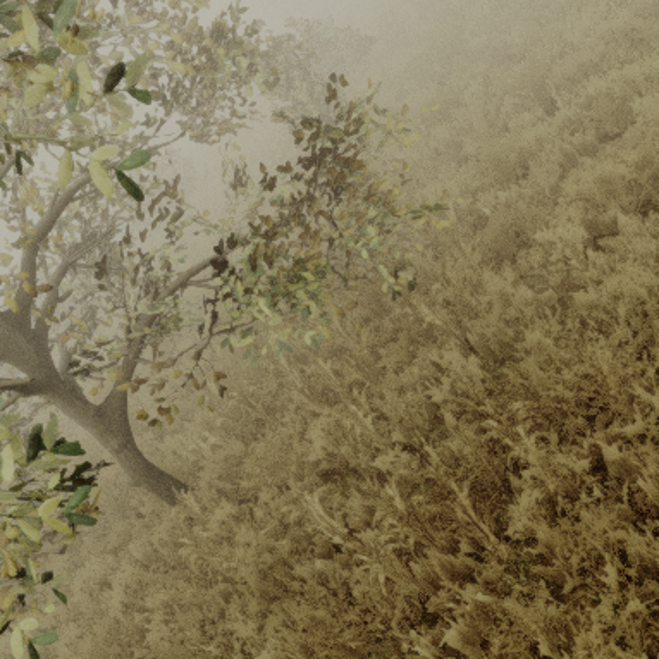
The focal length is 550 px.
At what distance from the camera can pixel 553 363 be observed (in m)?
4.48

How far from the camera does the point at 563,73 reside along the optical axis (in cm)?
744

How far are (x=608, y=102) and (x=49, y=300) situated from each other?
6543 millimetres

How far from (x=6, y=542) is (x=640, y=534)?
3431mm

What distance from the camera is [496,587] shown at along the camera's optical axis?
155 inches

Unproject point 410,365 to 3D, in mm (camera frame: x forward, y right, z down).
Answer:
(5628, 735, 340)

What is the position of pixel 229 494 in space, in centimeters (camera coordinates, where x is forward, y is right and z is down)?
(630, -119, 189)

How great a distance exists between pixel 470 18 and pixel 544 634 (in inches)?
450

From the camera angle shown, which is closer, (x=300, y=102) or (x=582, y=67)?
(x=582, y=67)

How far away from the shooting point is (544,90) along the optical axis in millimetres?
7786

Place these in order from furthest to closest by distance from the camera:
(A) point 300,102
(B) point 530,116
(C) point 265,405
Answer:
1. (A) point 300,102
2. (B) point 530,116
3. (C) point 265,405

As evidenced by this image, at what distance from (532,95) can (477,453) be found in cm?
530

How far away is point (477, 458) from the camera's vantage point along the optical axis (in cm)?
436

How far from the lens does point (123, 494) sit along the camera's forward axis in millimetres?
7437

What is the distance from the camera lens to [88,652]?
16.9 ft

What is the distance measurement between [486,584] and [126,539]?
200 inches

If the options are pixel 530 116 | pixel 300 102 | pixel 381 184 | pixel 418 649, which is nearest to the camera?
pixel 418 649

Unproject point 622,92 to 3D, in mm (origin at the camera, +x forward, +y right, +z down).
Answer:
(6328, 3005, -2531)

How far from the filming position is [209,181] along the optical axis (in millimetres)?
20709

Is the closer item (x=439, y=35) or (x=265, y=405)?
(x=265, y=405)

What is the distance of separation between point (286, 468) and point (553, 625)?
289 cm

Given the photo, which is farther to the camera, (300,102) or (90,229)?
(300,102)

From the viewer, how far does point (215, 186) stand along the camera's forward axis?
17.7m
